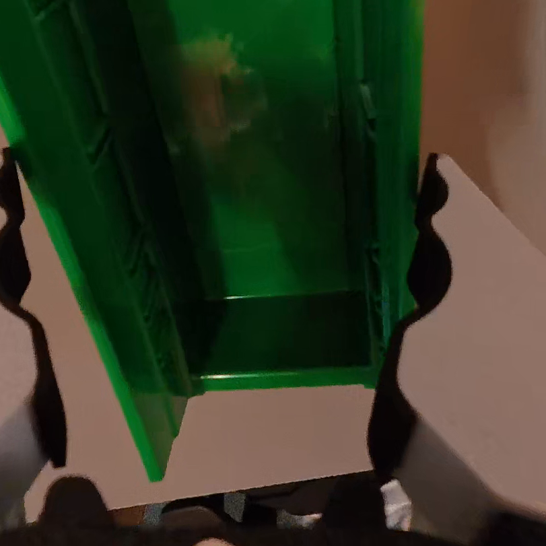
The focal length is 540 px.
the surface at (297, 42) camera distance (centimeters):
18.7
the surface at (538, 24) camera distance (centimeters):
23.0
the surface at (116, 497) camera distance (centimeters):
50.3
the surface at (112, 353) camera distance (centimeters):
17.7
